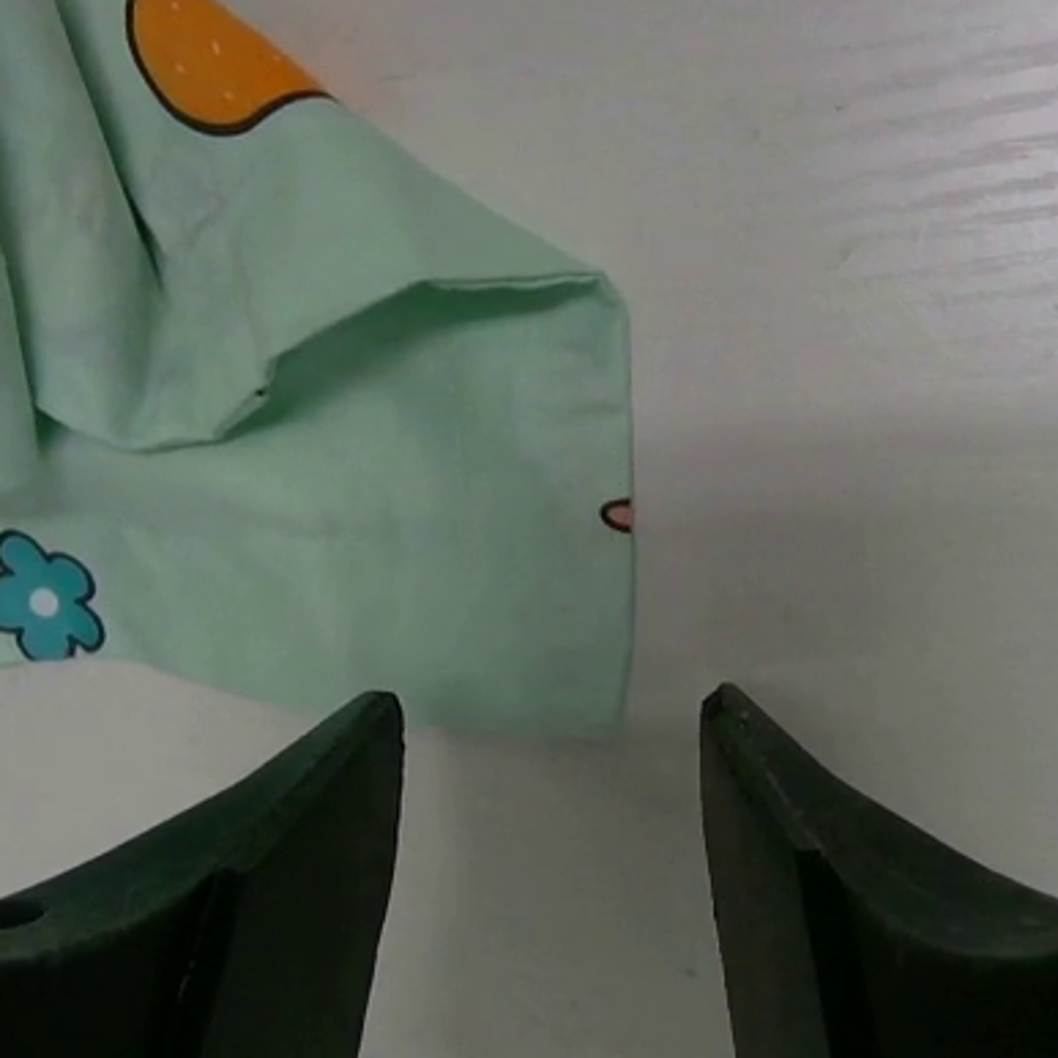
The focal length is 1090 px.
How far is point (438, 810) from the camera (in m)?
0.175
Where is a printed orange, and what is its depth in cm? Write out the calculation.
Location: (209, 66)
Edge pixels: (129, 2), (267, 115)
Size in pixels = √((267 − 129)² + (115 − 2)²) = 178 px
Actual size ≈ 2.4 cm
Depth = focal length × actual size / size in pixels = 1090 × 2.4 / 178 = 14.7 cm
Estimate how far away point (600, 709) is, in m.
0.162
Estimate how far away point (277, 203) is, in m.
0.158
